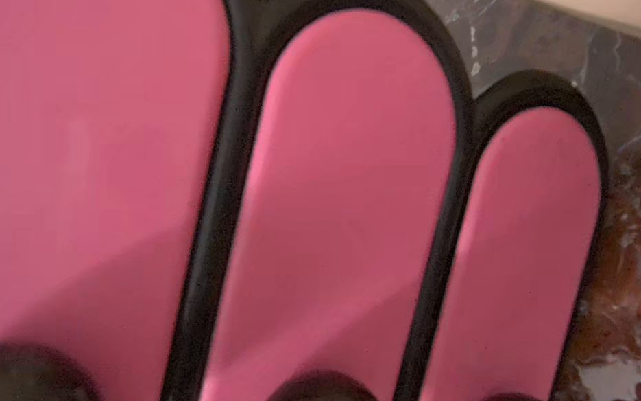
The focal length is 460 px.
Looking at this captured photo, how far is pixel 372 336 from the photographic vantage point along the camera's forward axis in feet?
0.347

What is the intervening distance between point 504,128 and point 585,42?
83mm

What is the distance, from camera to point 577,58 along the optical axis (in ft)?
0.577

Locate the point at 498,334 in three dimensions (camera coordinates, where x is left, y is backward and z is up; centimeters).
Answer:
(-5.0, -12.3, -3.5)

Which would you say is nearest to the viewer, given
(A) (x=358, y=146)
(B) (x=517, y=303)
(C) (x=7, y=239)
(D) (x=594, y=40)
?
(C) (x=7, y=239)

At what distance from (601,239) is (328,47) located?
0.109 metres

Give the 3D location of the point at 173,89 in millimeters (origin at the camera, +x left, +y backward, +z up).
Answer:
(26, -89, 18)

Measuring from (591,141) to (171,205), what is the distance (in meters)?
0.115

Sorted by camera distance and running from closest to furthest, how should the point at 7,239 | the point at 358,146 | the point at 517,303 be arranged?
the point at 7,239, the point at 358,146, the point at 517,303

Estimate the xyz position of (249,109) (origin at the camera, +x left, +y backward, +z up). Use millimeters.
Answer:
(14, -96, 16)

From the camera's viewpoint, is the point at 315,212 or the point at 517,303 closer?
the point at 315,212

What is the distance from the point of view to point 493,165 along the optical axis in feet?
0.392

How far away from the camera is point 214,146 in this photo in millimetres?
95

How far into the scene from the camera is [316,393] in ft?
0.310

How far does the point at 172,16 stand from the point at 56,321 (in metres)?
0.054

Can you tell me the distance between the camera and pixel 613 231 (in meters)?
0.144

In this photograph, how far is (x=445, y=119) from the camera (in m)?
0.110

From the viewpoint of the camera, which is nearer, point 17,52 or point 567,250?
point 17,52

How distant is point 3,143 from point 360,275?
2.73 inches

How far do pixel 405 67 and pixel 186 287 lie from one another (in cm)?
6.4

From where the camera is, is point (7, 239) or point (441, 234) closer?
point (7, 239)

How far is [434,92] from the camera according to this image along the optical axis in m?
0.109

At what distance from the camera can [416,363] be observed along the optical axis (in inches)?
4.44
